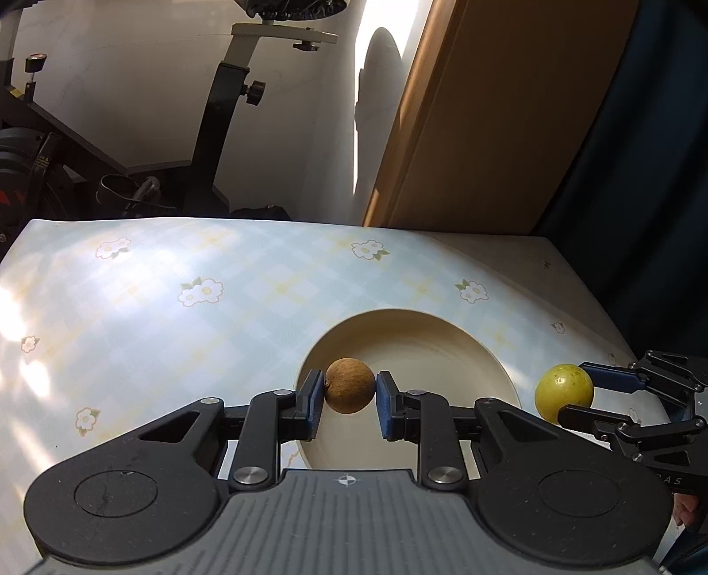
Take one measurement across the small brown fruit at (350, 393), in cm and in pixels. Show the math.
Physical size ≈ 2.6 cm
Opposite edges: (350, 358), (350, 414)
Size in pixels = 414 - 358 = 56 px
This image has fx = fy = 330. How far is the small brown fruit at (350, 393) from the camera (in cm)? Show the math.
Distance from the camera = focal length * physical size / size in pixels = 330 * 2.6 / 56 = 15.3 cm
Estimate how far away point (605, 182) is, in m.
0.44
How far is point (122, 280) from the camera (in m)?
0.28
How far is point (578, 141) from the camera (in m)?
0.41
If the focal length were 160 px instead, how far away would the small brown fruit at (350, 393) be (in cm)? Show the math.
Distance from the camera = focal length * physical size / size in pixels = 160 * 2.6 / 56 = 7.4 cm
